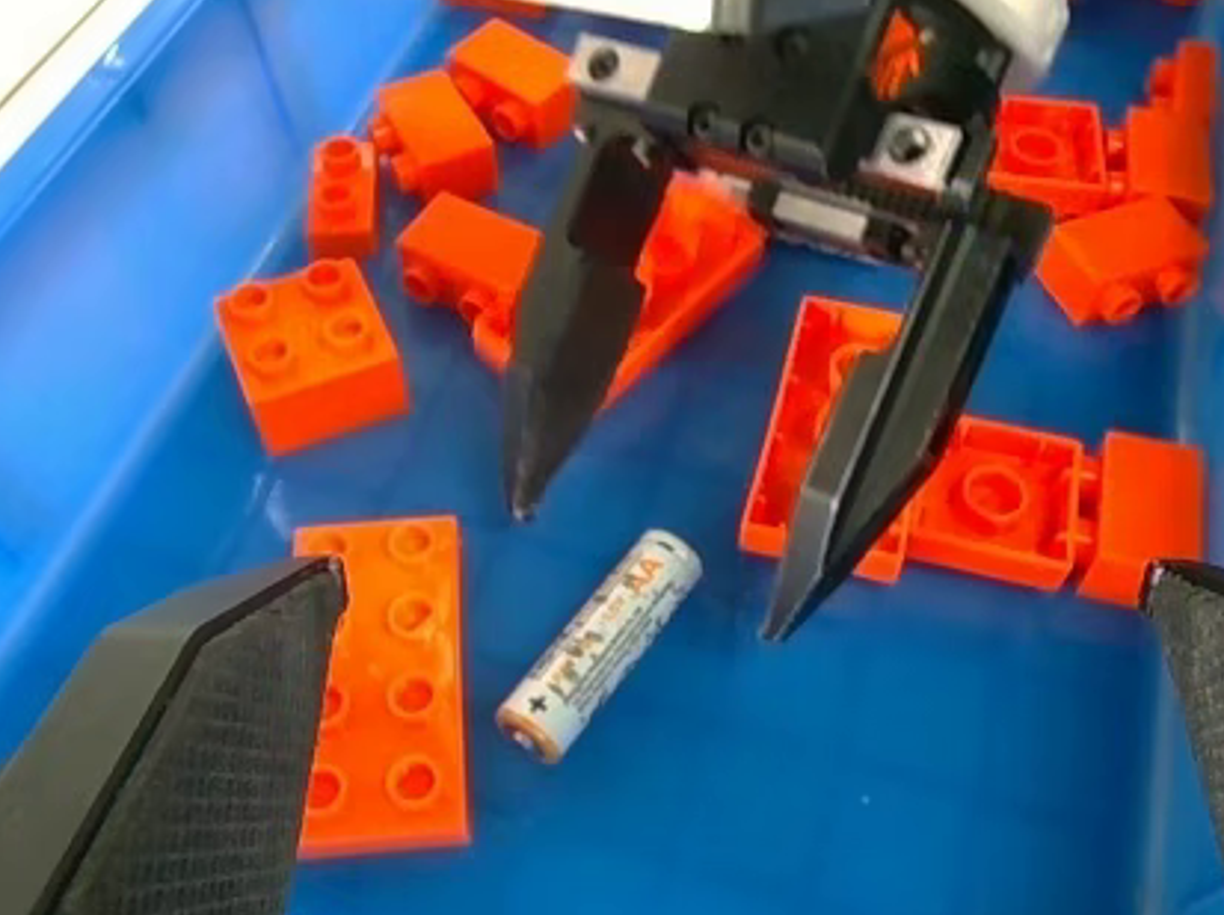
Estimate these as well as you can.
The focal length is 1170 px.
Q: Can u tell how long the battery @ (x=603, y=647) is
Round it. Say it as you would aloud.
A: five centimetres
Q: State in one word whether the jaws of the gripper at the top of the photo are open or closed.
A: Open
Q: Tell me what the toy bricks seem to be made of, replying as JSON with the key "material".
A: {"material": "plastic"}
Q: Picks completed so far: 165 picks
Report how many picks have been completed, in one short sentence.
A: 165 picks have been completed so far.
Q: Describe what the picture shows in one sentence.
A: Black robot gripper fingers reach into a blue bin holding scattered orange-red toy bricks and a single AA battery.
